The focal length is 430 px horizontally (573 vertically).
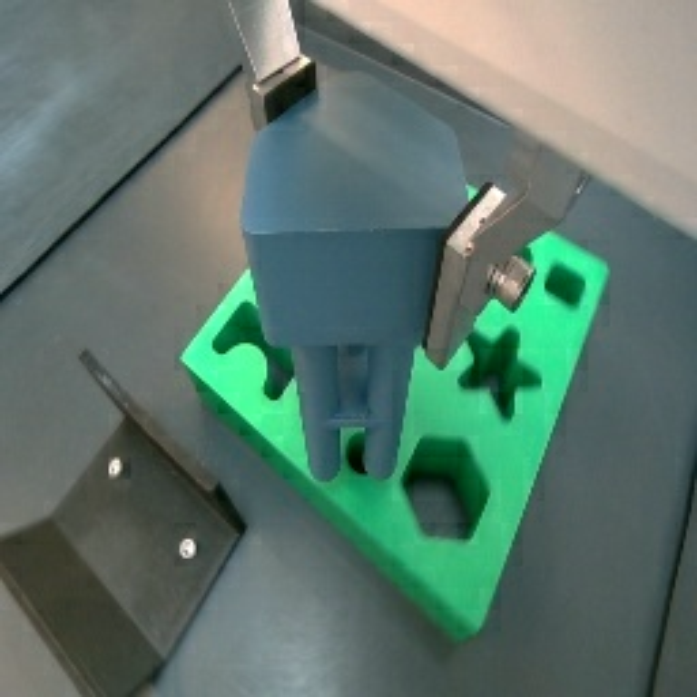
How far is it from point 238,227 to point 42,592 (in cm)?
27.0

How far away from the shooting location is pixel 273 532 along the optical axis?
0.298m

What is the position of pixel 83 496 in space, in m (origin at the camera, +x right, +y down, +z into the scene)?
(-0.187, 0.081, 0.306)

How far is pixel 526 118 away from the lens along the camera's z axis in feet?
0.244

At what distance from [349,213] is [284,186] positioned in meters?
0.021

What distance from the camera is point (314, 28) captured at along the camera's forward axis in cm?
55.4

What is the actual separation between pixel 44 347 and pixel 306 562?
26.9cm

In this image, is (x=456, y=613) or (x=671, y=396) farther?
(x=671, y=396)

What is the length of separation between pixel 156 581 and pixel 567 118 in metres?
0.303

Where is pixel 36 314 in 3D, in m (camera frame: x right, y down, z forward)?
(-0.275, -0.023, 0.381)

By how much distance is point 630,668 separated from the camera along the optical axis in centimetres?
26.0

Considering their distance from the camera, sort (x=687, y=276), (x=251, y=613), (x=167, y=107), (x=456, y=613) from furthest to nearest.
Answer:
(x=167, y=107)
(x=687, y=276)
(x=251, y=613)
(x=456, y=613)

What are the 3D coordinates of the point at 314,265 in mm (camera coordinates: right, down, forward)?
(-8, -19, 127)

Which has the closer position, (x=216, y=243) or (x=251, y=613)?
(x=251, y=613)

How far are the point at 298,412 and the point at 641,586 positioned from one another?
0.797 ft

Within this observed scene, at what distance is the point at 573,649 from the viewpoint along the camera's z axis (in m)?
0.265

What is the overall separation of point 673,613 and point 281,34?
330 millimetres

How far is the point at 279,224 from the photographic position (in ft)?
0.394

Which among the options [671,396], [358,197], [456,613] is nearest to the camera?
[358,197]

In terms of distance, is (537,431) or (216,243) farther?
(216,243)

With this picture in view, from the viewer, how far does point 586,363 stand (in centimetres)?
34.8

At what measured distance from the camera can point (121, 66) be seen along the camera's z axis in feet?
1.449

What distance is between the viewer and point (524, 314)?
307 mm
